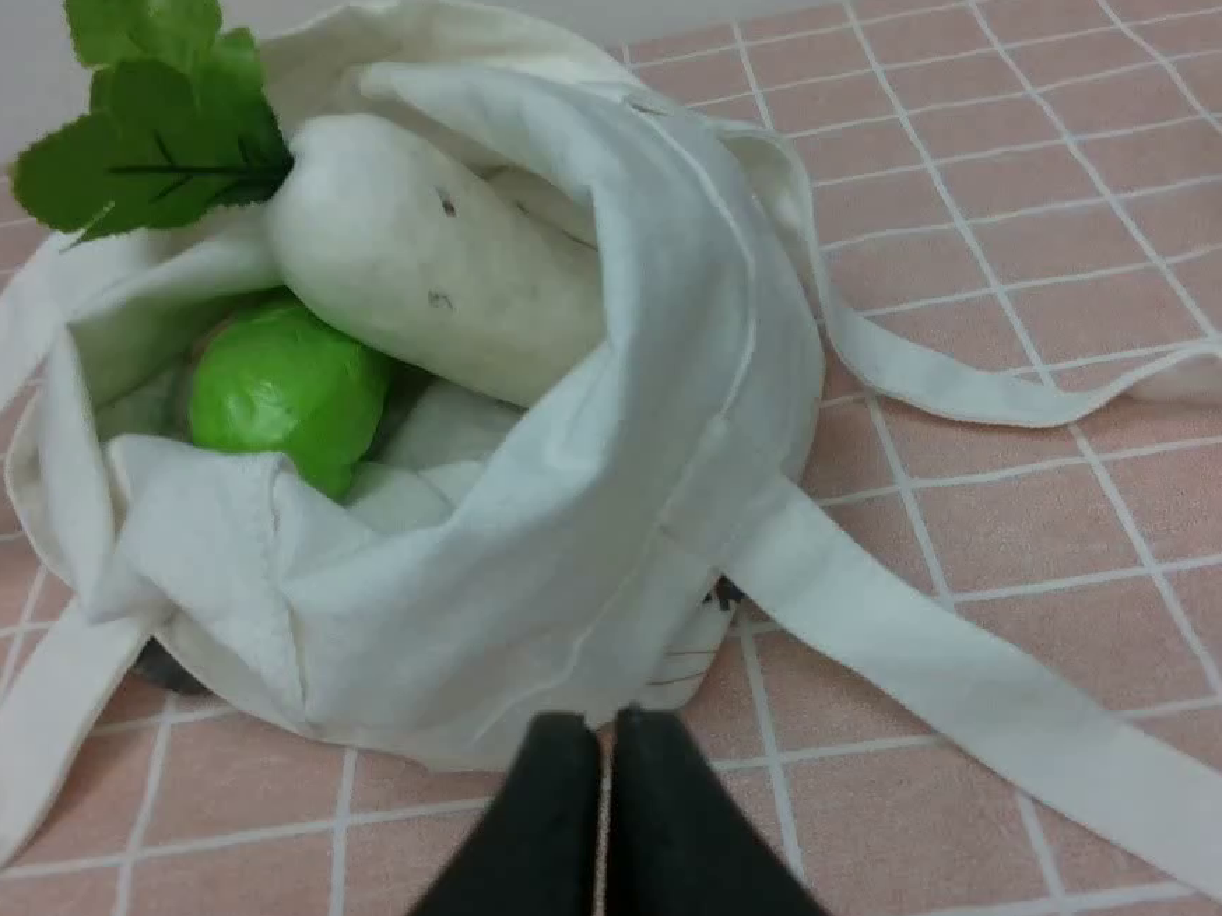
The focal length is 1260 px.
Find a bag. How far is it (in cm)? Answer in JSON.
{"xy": [544, 561], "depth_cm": 22.9}
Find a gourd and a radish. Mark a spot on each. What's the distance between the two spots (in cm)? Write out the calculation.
Gourd: at (287, 389), depth ≈ 30.6 cm
Radish: at (434, 258), depth ≈ 30.5 cm
Offset in the image plane ≈ 4.8 cm
Depth offset = 30.6 - 30.5 = 0.1 cm
Total distance = √(offset in the image plane² + depth offset²) = √(4.8² + 0.1²) = 4.8 cm
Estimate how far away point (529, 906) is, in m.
0.081
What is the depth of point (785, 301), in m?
0.286
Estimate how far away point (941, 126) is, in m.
0.464
